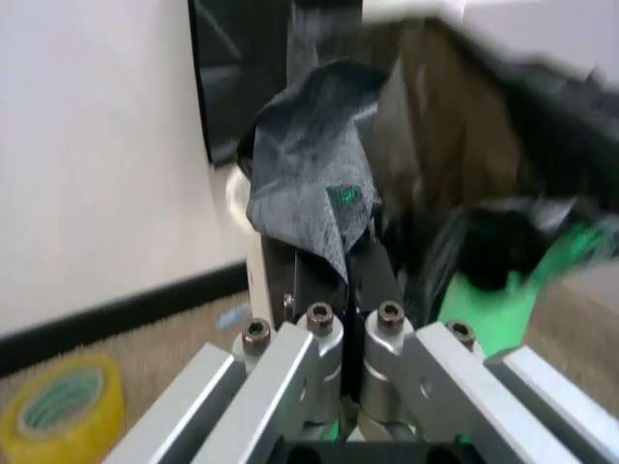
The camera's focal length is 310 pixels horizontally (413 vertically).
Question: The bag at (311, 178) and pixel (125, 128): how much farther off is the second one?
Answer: about 35.6 centimeters

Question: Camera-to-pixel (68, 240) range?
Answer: about 48.1 centimeters

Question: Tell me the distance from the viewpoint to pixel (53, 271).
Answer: about 48.2 centimeters

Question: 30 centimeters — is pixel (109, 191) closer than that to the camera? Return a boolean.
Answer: false

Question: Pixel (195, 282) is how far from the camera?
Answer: about 60.2 centimeters

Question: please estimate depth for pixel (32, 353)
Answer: about 49.4 centimeters

